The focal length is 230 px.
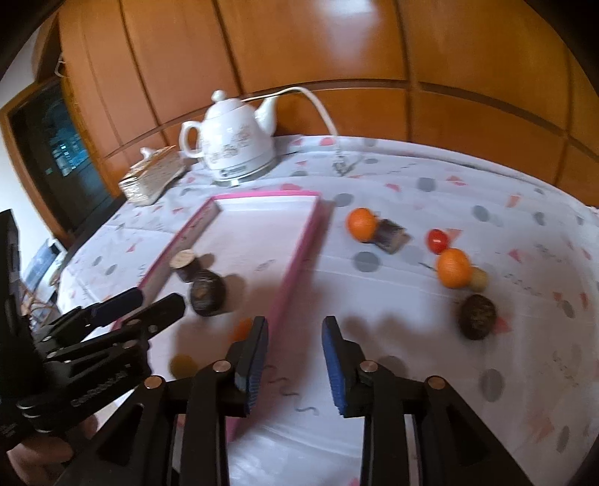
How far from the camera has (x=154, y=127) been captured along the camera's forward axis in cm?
59.7

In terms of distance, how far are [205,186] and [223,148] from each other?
0.394 ft

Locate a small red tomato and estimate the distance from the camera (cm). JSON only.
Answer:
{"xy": [437, 239], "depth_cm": 22.0}

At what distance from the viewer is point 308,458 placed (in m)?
0.122

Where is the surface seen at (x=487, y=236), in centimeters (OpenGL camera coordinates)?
(26.1, 3.4, -23.1)

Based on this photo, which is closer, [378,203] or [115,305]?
[115,305]

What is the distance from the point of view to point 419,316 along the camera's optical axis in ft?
0.606

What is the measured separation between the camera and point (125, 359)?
76mm

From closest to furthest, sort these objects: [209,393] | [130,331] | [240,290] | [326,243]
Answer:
[209,393] < [130,331] < [240,290] < [326,243]

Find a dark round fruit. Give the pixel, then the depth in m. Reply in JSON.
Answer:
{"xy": [477, 316], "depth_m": 0.150}

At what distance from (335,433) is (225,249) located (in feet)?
0.809

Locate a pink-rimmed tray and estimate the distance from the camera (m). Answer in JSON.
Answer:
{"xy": [299, 257], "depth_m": 0.236}

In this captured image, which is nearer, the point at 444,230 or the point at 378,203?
the point at 444,230

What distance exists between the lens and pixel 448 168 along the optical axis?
0.334 meters

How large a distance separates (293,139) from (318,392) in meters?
0.487

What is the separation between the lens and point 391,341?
175 mm

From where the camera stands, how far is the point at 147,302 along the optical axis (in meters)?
0.252

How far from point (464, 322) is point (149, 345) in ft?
0.771

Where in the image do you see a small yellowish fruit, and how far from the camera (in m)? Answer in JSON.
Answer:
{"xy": [479, 280], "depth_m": 0.177}

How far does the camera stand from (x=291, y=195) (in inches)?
12.21

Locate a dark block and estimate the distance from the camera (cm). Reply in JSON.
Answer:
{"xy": [391, 234], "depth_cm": 22.1}

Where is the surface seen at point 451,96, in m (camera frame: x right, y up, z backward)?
(0.291, 0.307, -0.268)
